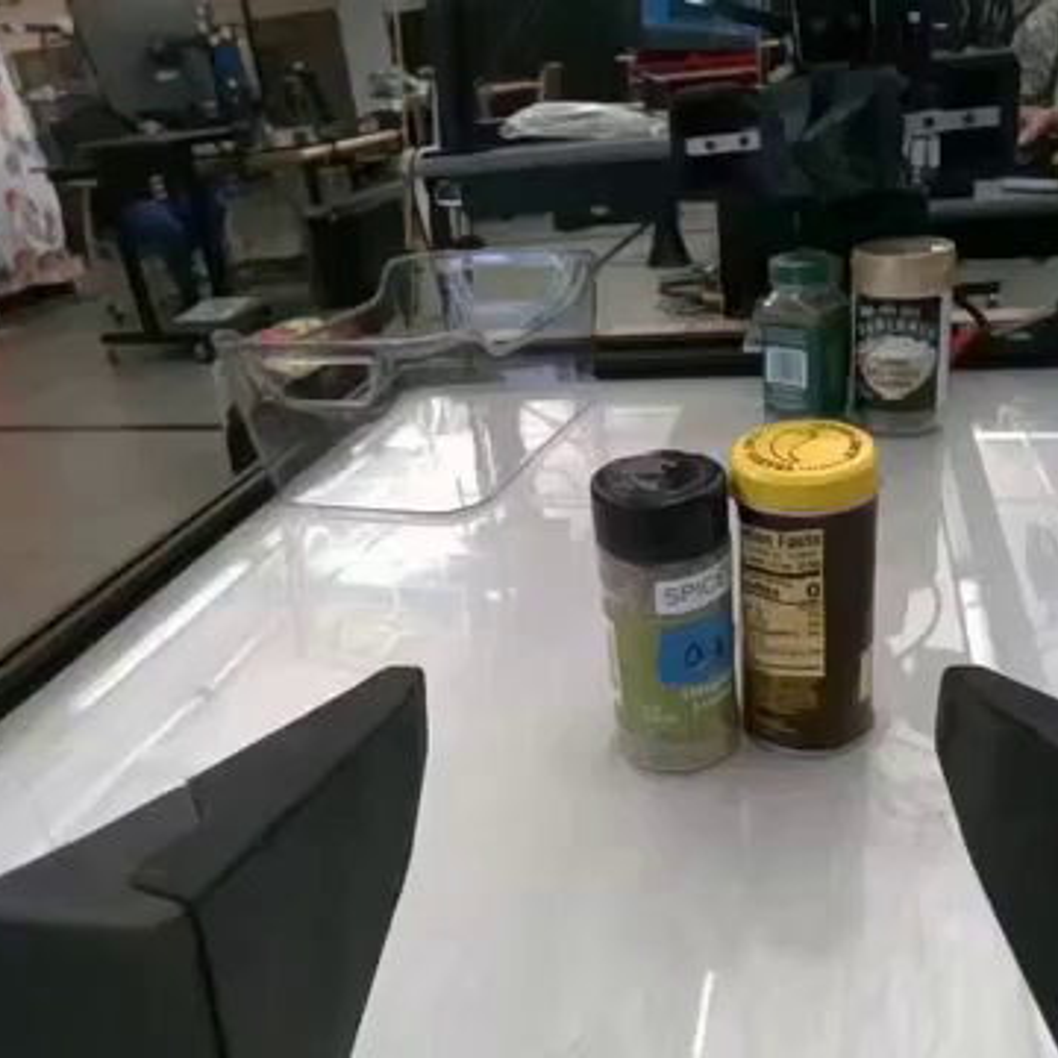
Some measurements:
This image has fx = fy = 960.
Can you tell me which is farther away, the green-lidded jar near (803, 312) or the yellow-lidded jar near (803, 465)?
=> green-lidded jar
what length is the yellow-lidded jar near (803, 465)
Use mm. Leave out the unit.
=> 115
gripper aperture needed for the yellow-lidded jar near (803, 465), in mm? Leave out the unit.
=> 43
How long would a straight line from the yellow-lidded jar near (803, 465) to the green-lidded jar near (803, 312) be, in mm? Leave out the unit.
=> 325
